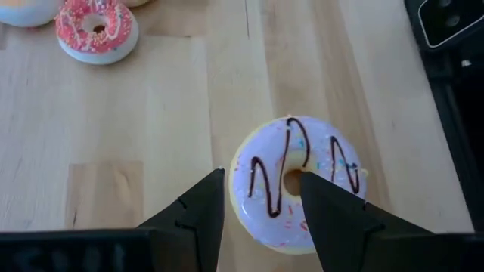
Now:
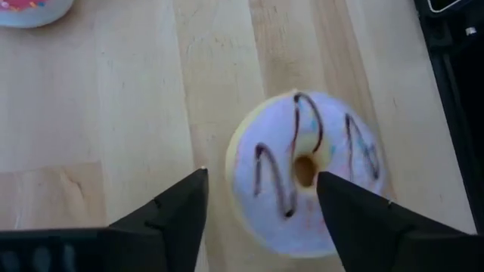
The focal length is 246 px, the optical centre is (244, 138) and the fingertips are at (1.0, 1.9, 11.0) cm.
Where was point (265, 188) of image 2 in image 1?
[256, 193]
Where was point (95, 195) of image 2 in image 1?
[137, 186]
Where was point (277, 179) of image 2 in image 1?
[266, 186]
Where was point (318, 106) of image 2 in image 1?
[306, 129]
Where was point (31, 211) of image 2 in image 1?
[91, 194]
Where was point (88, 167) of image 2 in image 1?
[134, 164]
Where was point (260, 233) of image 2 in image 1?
[251, 228]
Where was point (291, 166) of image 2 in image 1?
[280, 177]
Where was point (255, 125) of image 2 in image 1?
[253, 141]
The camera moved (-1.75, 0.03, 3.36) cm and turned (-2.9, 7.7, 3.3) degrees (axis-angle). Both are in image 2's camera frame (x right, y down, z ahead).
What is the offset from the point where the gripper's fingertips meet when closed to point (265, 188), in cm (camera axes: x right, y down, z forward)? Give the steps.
Match in image 1: (256, 193)
Lens distortion: small
Corrected for the turn = (256, 193) rotated by (2.9, -7.7, -3.3) degrees = (226, 180)
Shift in x = 226 - 265 = -39 px
Pixels from centre = 226 - 244 = -18 px
Depth = (focal length * move right - pixels from centre * move ahead) / shift = (246 * (-1.75) - (-18) * 3.36) / (-39) = (-430.5 - (-60.48)) / (-39) = -370.02 / (-39) = 9.5 cm
Right of the camera = (x - centre x) * depth / focal length = (265 - 244) * 9.5 / 246 = 0.8 cm
Down from the camera = (y - centre y) * depth / focal length = (188 - 138) * 9.5 / 246 = 1.9 cm
From the fingertips = (right, down, depth) - fingertips = (0.8, 1.9, 9.5) - (1.0, 1.9, 11.0) = (-0.2, 0.0, -1.5) cm
Between the fingers? yes
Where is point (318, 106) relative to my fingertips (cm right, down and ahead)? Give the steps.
Match in image 1: (306, 129)
Lens distortion: small
Corrected for the turn = (306, 129) rotated by (2.9, -7.7, -3.3) degrees = (271, 114)
Shift in x = 271 - 318 = -47 px
Pixels from centre = 271 - 244 = 27 px
Depth = (focal length * move right - pixels from centre * move ahead) / shift = (246 * (-1.75) - 27 * 3.36) / (-47) = (-430.5 - 90.72) / (-47) = -521.22 / (-47) = 11.1 cm
Right of the camera = (x - centre x) * depth / focal length = (318 - 244) * 11.1 / 246 = 3.3 cm
Down from the camera = (y - centre y) * depth / focal length = (106 - 138) * 11.1 / 246 = -1.4 cm
From the fingertips = (right, down, depth) - fingertips = (3.3, -1.4, 11.1) - (1.0, 1.9, 11.0) = (2.3, -3.3, 0.1) cm
Between the fingers? no
